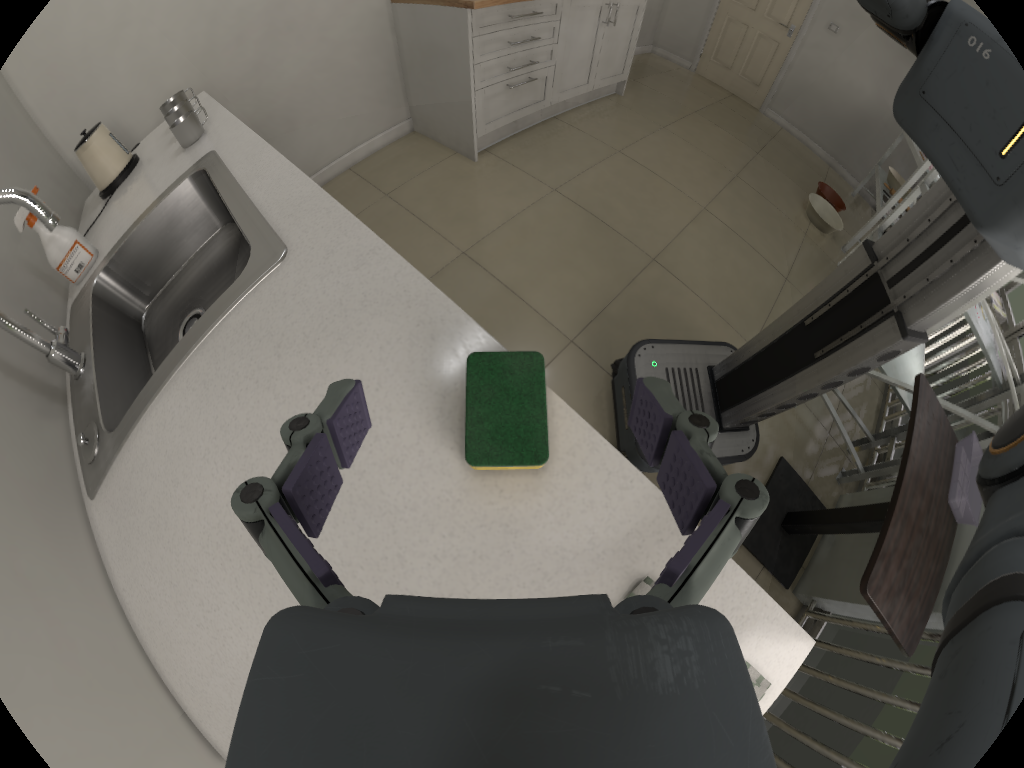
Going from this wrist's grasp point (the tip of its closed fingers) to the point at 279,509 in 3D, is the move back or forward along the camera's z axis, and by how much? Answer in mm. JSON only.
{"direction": "back", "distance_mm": 65}

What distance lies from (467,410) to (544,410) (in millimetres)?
61

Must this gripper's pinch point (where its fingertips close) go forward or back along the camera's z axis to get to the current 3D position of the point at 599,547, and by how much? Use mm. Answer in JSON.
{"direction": "forward", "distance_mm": 139}

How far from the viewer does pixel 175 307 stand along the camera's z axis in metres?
0.541

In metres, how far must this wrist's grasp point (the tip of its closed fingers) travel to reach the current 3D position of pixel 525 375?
0.155

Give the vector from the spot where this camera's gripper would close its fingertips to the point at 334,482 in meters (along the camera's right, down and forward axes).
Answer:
(-0.053, 0.025, -0.034)

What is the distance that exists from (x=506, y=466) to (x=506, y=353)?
0.092 m

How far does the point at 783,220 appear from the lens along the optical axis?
168.7cm

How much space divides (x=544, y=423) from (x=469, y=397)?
0.063m

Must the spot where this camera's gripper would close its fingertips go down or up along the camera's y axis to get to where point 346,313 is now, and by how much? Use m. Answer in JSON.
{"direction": "up", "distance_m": 0.080}

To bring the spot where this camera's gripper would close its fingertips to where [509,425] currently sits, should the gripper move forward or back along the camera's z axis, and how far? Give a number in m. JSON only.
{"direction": "forward", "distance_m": 0.140}

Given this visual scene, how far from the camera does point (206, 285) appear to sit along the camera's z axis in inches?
21.95

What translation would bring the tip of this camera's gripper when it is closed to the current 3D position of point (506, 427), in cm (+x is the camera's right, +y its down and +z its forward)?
(0.1, 2.7, 13.9)

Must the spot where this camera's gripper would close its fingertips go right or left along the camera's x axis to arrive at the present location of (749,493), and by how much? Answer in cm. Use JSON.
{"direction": "right", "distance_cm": 6.8}

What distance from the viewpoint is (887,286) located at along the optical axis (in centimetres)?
37.2

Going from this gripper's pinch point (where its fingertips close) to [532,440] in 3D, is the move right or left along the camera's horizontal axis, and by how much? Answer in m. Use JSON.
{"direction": "right", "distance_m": 0.021}

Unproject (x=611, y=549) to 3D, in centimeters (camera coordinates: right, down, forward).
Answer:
(8.5, 14.1, 27.9)

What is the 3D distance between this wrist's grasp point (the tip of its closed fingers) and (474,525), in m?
0.183

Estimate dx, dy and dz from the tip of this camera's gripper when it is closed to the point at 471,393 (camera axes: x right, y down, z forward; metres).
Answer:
(-0.027, 0.001, 0.147)

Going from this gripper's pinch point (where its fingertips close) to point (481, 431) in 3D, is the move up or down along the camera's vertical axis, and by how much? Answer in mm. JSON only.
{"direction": "down", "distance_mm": 30}
